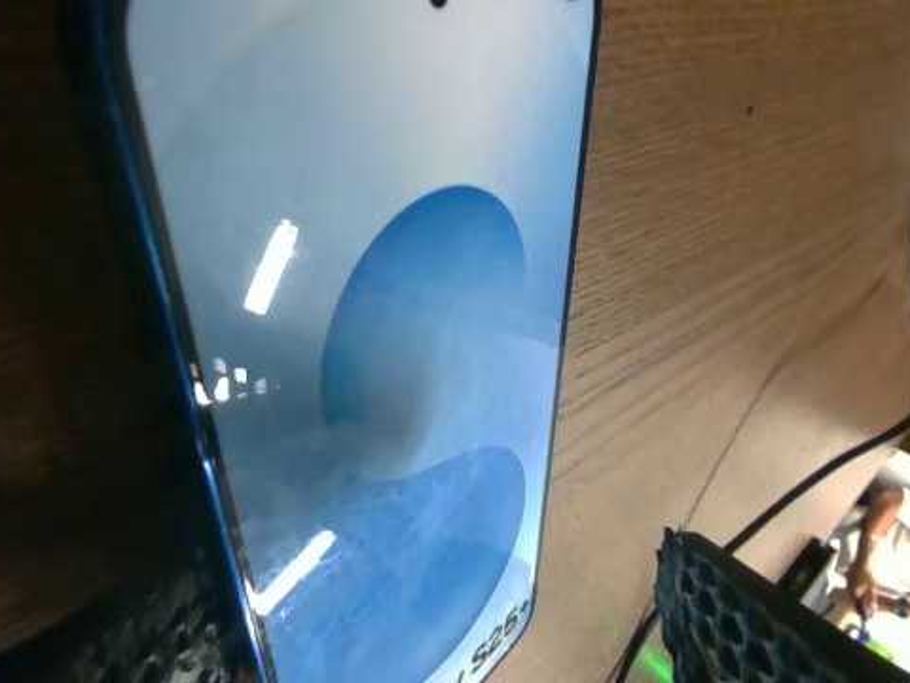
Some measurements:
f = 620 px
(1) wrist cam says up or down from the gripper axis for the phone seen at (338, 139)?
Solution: up
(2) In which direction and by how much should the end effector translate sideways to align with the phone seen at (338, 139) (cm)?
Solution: 1.4 cm left
